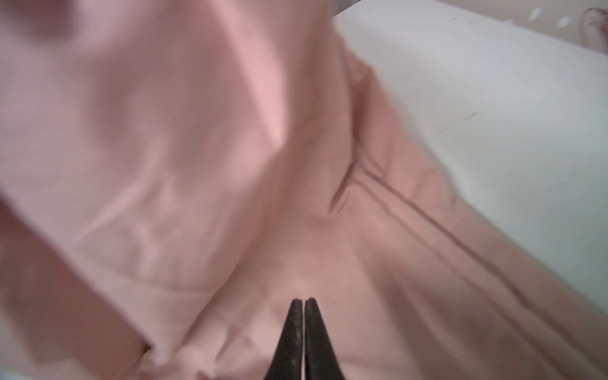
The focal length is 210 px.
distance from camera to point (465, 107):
229 mm
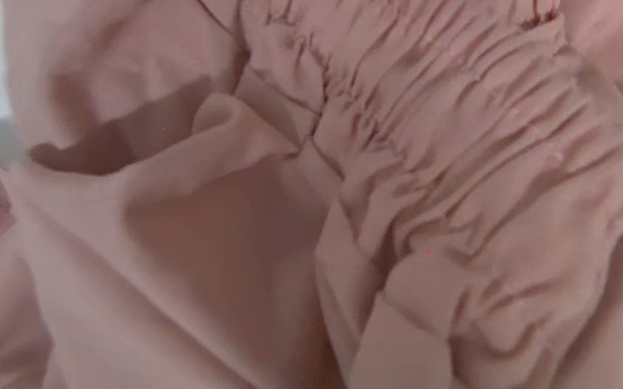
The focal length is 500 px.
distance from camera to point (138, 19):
127 mm
